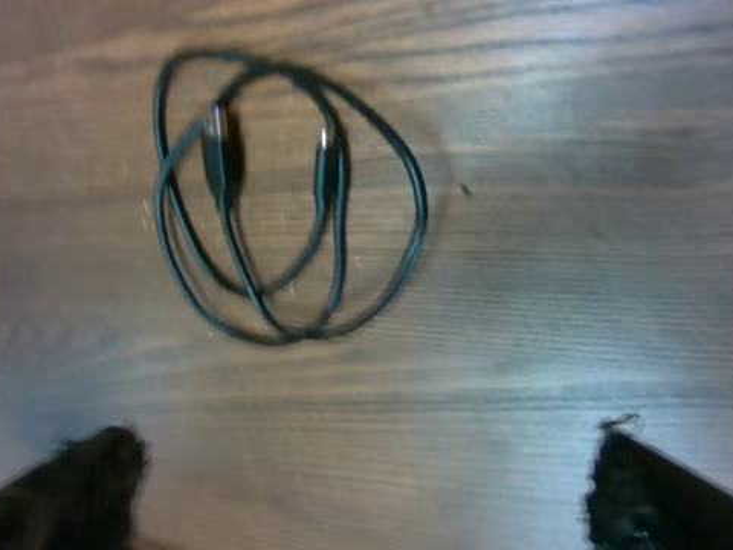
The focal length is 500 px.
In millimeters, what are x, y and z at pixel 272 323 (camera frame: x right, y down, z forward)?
(-48, 25, 257)

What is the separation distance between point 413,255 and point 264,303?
0.090m

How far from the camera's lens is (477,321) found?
8.33 inches

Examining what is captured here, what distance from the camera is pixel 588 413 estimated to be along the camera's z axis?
0.204 m

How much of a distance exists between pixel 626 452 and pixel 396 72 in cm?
15.7

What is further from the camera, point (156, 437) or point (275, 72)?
point (156, 437)

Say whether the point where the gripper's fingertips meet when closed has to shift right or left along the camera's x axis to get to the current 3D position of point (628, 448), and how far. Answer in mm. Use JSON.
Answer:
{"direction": "right", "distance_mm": 44}

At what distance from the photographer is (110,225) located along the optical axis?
28.9cm

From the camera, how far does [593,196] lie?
176 millimetres

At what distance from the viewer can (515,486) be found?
0.232 meters

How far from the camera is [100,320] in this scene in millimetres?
324

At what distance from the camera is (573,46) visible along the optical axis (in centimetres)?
16.3

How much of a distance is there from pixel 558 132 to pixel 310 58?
0.339 feet

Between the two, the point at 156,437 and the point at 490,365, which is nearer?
the point at 490,365

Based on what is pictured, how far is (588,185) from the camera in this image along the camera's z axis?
0.176 metres

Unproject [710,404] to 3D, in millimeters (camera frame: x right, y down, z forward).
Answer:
(129, 48, 182)

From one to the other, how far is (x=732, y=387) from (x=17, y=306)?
16.89 inches

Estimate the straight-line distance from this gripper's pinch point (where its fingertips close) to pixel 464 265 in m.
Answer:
0.124

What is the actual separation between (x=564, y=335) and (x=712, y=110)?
0.305ft

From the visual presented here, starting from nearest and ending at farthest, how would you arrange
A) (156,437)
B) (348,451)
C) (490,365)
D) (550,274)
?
(550,274) < (490,365) < (348,451) < (156,437)

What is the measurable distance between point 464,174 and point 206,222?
0.450 ft

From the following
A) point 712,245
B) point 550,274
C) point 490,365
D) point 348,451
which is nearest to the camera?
point 712,245

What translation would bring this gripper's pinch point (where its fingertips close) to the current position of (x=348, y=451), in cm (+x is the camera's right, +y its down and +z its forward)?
(-1.0, 6.1, 17.4)

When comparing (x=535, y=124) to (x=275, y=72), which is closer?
(x=535, y=124)

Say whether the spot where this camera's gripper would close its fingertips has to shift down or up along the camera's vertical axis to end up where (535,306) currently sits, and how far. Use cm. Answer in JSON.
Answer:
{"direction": "up", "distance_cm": 2.2}

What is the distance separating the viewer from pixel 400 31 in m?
0.185

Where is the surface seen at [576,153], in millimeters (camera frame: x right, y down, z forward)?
(74, -43, 174)
